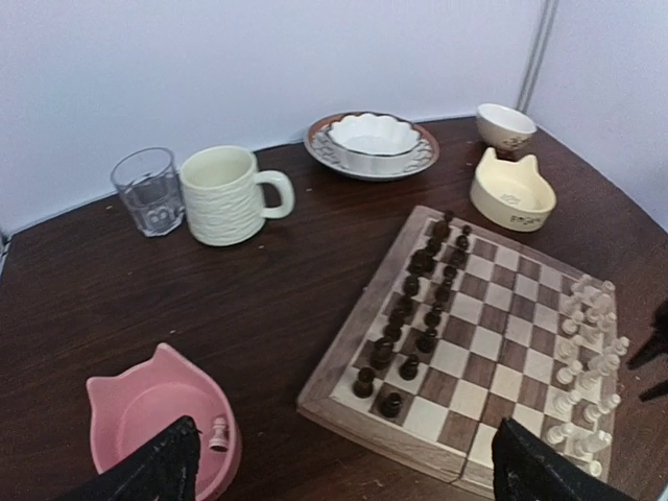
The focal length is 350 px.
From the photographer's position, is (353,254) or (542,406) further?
(353,254)

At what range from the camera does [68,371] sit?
27.9cm

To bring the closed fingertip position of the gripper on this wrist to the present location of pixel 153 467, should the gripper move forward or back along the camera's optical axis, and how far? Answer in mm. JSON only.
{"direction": "back", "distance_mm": 27}

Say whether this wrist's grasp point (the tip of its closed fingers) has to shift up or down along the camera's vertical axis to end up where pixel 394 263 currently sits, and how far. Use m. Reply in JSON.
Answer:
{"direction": "up", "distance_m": 0.050}

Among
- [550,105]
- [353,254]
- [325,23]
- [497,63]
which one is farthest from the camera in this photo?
[550,105]

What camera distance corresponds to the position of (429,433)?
249 millimetres

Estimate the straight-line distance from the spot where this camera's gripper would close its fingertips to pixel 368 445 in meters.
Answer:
0.184

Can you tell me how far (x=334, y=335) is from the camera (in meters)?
0.335

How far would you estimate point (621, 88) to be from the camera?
0.531m

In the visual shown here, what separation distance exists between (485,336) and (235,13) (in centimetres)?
52.2

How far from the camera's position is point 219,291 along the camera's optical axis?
363 mm

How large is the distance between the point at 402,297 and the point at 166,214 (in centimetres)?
30.4

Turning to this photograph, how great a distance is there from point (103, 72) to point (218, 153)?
0.749ft

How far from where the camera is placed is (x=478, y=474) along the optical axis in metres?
0.225

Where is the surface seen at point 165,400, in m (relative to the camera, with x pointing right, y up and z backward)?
(-0.158, -0.123, -0.267)

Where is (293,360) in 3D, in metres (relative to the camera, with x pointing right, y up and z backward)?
(-0.047, -0.093, -0.316)

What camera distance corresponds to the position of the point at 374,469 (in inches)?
9.89

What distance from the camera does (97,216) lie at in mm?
437

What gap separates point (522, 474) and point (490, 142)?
2.048ft

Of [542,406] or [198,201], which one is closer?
[542,406]

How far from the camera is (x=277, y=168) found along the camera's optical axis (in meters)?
0.519

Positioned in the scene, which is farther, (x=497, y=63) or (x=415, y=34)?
(x=497, y=63)

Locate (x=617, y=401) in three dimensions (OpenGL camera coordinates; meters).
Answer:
(0.271, -0.139, -0.257)

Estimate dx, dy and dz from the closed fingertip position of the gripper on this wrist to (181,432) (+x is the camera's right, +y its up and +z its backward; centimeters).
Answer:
(-4.7, 0.5, 1.0)

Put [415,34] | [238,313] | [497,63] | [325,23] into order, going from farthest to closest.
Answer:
[497,63] > [415,34] > [325,23] > [238,313]

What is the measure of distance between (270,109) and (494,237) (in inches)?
15.78

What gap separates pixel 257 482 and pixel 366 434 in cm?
9.8
